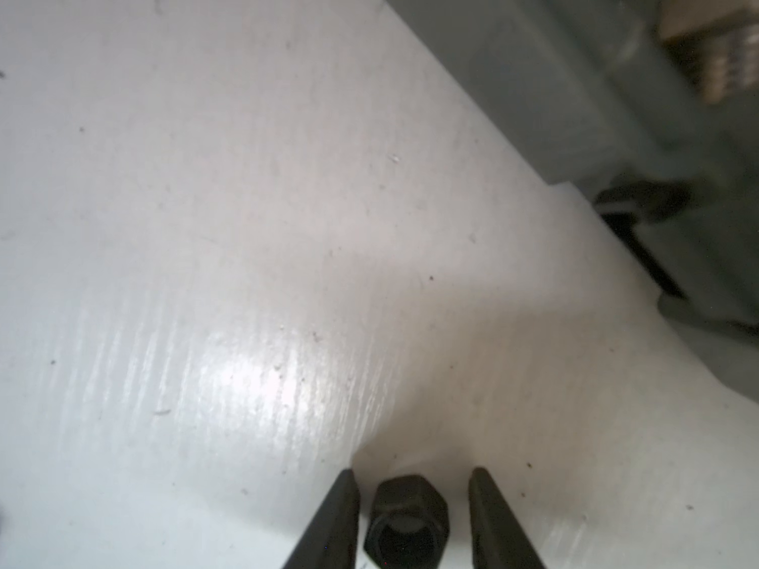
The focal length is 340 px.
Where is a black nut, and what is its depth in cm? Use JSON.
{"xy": [408, 531], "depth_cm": 9.5}
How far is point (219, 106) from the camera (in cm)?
8.1
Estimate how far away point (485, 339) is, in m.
0.092
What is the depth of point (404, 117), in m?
0.082
